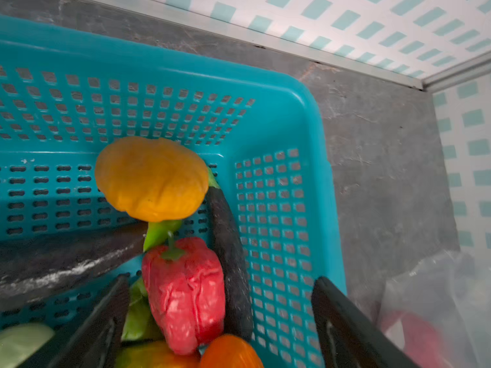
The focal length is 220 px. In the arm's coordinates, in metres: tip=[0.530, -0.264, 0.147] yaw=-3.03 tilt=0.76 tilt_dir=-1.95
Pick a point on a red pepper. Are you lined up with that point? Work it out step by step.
Red pepper: pixel (183, 292)
Spot straight below the gripper: (173, 257)
Gap right in the picture ≈ 0.005 m
Gap up in the picture ≈ -0.020 m
Picture right, in the arm's axes = (cos(yaw), sin(yaw)) = (cos(-3.03), sin(-3.03)) = (-0.994, -0.111)
Picture up, in the arm's axes = (-sin(yaw), cos(yaw)) = (0.111, -0.994)
Move = gap right · picture right + gap up · picture up = 0.005 · (-0.994, -0.111) + (-0.020) · (0.111, -0.994) = (-0.007, 0.019) m
Goal = tip + move = (0.530, -0.264) + (-0.007, 0.019) = (0.523, -0.245) m
Length of the move = √((-0.007)² + 0.019²) = 0.02025 m
Lined up (within 0.02 m)? 0.02025 ≥ 0.02, so no
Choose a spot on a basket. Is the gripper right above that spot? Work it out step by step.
Basket: pixel (292, 90)
Spot straight below the gripper: (173, 257)
Gap right in the picture ≈ 0.072 m
Gap up in the picture ≈ 0.117 m
Picture right, in the arm's axes = (cos(yaw), sin(yaw)) = (cos(-3.03), sin(-3.03)) = (-0.994, -0.111)
Picture up, in the arm's axes = (-sin(yaw), cos(yaw)) = (0.111, -0.994)
Move = gap right · picture right + gap up · picture up = 0.072 · (-0.994, -0.111) + 0.117 · (0.111, -0.994) = (-0.059, -0.124) m
Goal = tip + move = (0.530, -0.264) + (-0.059, -0.124) = (0.471, -0.388) m
Length of the move = √((-0.059)² + (-0.124)²) = 0.137 m
Lined up (within 0.02 m)? 0.137 ≥ 0.02, so no
